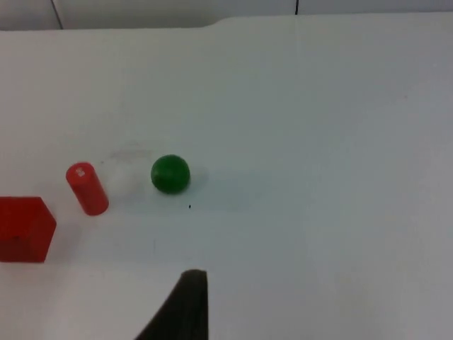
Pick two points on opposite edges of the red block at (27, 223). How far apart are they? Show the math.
True span ≈ 6.6 cm
Endpoints: (27, 197), (27, 261)
Span in the image = 261 - 197 = 64 px
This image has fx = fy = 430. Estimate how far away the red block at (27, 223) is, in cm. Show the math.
Distance = focal length × true span / span in the image = 430 × 6.6 / 64 = 44.3 cm
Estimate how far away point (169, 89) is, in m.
0.62
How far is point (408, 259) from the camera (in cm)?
43.5
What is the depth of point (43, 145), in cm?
55.8
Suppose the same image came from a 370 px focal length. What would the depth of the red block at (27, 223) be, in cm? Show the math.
Distance = focal length × true span / span in the image = 370 × 6.6 / 64 = 38.2 cm
